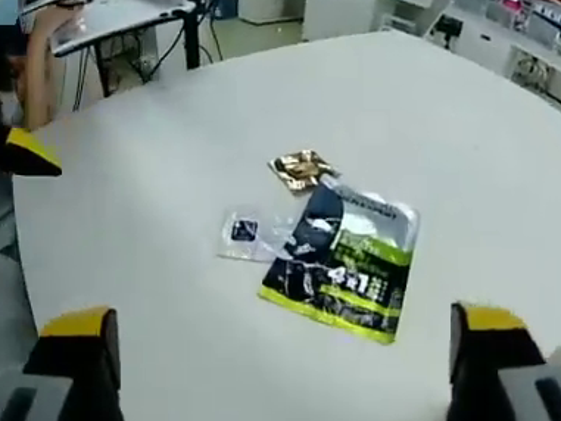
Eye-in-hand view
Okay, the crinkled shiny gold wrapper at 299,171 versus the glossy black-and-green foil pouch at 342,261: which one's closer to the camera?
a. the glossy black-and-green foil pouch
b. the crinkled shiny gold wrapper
a. the glossy black-and-green foil pouch

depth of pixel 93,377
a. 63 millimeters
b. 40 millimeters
a. 63 millimeters

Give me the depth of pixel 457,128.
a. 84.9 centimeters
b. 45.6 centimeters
b. 45.6 centimeters

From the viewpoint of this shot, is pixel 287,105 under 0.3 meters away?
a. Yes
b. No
b. No

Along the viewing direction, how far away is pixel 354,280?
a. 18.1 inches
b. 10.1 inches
b. 10.1 inches

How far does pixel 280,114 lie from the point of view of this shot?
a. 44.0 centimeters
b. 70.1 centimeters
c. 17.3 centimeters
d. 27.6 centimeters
a. 44.0 centimeters

